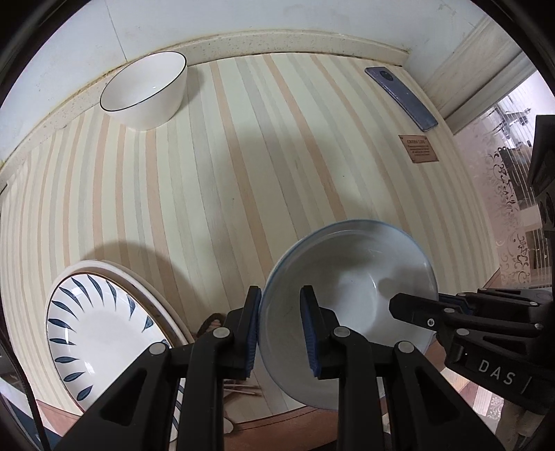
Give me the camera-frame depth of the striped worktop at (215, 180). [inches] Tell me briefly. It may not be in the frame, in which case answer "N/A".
Looks like 7.9 inches.
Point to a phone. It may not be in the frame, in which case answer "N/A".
(402, 97)
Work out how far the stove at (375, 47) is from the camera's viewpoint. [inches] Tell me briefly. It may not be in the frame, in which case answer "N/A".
N/A
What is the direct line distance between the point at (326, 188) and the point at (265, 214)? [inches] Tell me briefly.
Somewhere around 2.8 inches.
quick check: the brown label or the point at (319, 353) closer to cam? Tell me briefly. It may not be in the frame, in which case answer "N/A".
The point at (319, 353), by the look of it.
